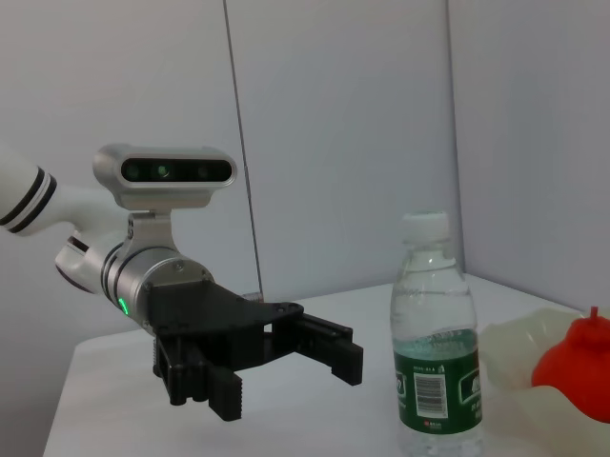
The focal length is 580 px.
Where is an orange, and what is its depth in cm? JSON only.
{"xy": [577, 367], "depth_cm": 43.9}
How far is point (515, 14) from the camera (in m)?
0.751
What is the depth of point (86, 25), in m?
0.757
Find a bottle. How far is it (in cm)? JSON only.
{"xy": [434, 362], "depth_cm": 38.9}
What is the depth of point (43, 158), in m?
0.763
